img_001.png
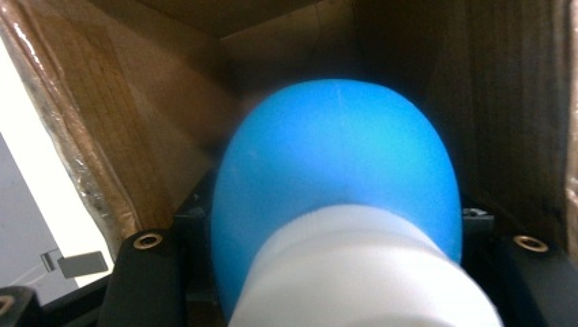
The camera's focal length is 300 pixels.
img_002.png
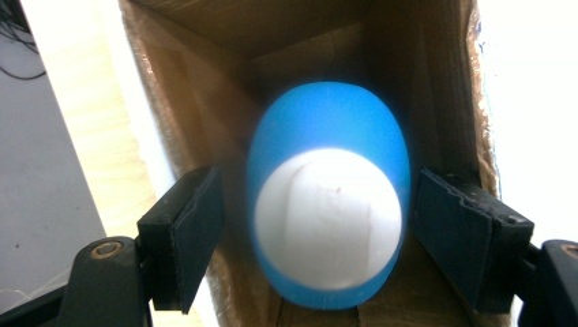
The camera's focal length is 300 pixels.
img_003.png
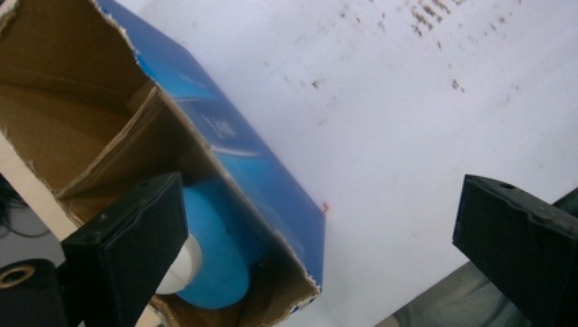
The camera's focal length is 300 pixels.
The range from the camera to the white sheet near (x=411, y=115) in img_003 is 0.312 m.
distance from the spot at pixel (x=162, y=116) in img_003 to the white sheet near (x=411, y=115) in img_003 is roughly 0.243 m
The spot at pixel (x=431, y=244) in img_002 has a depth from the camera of 0.087 m.
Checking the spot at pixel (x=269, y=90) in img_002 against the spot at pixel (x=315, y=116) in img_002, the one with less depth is the spot at pixel (x=315, y=116) in img_002.
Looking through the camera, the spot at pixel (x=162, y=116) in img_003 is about 0.200 m away.
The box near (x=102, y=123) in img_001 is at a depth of 0.067 m.
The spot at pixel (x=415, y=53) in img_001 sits 0.115 m from the camera.
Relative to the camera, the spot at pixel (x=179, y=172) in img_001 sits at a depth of 0.086 m.
